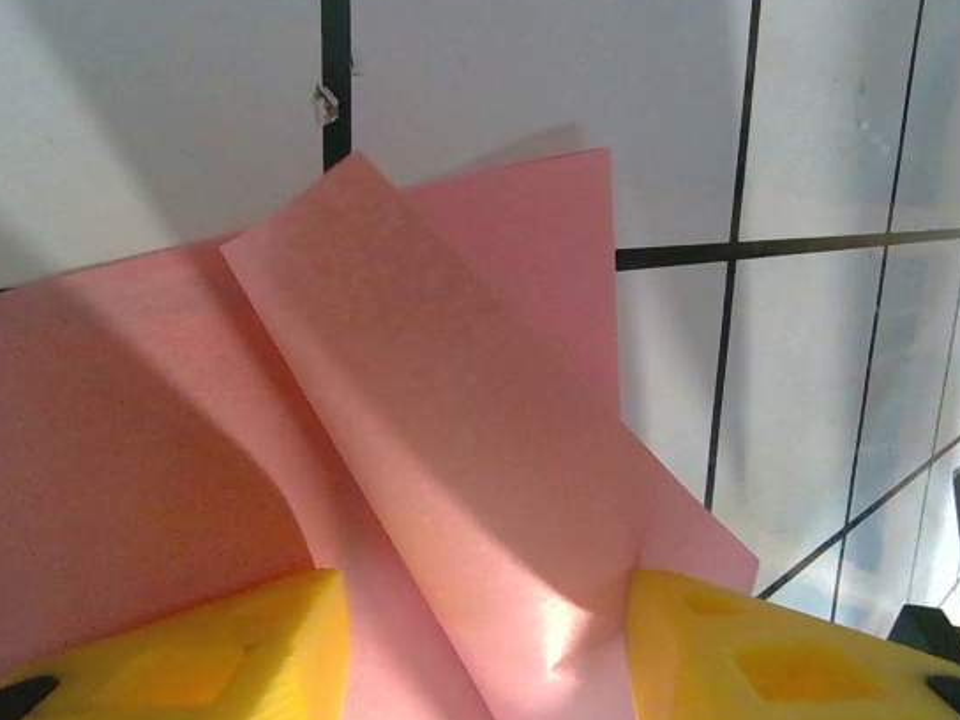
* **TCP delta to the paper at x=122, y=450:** 38 mm to the left, 30 mm up, 8 mm back
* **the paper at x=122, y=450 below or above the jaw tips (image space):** above
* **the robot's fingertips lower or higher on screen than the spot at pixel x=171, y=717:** higher
